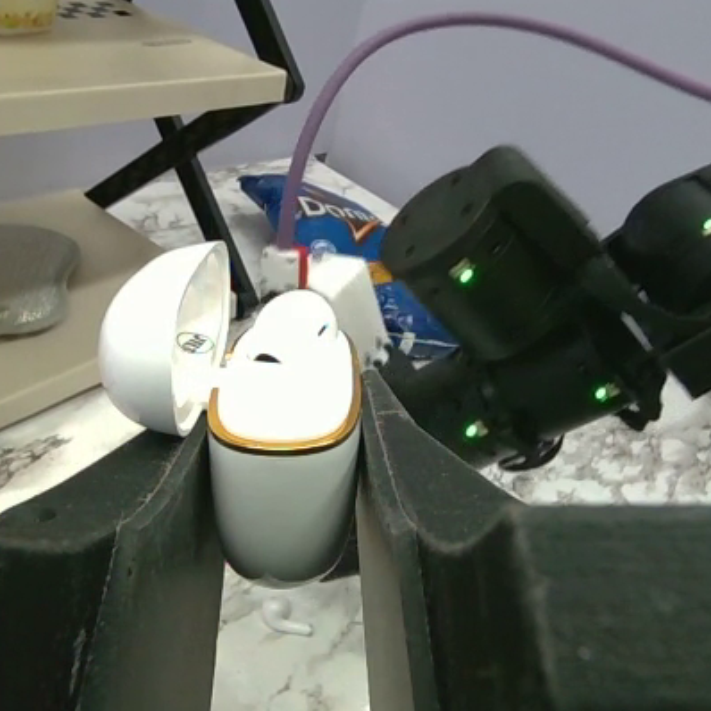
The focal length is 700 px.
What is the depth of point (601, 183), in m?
0.79
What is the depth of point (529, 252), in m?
0.26
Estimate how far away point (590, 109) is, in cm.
77.6
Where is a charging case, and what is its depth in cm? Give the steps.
Position in the image: (277, 397)
Edge pixels: (154, 261), (349, 530)
Size in pixels = √((349 − 154)² + (530 − 261)²) = 332 px
True size ≈ 4.9 cm
Distance = focal length × true size / size in pixels = 700 × 4.9 / 332 = 10.3 cm
